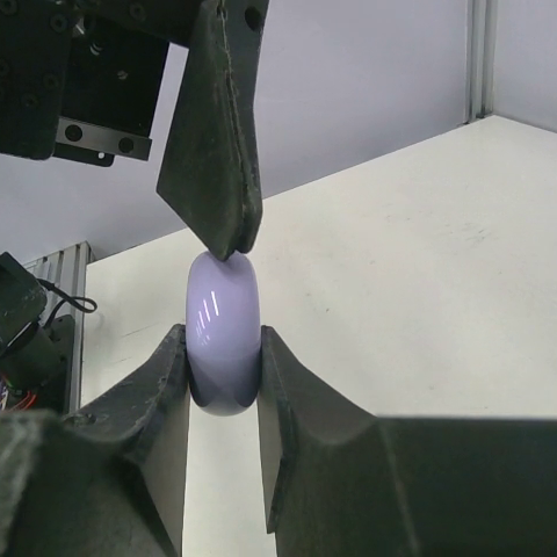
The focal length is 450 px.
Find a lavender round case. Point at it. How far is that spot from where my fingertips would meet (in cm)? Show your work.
Where the fingertips would meet: pixel (225, 335), depth ≈ 14.9 cm
Lavender round case: pixel (224, 319), depth ≈ 11.6 cm
Forward = object depth - fingertip depth = 11.6 - 14.9 = -3.3 cm
Right of the fingertips ≈ 0.0 cm
Down from the fingertips ≈ -0.8 cm
Total distance = √(forward² + right² + down²) = √((-3.3)² + 0.0² + (-0.8)²) = 3.4 cm
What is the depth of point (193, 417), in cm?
40.7
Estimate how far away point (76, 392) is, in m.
0.469
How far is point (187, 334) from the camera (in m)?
0.121
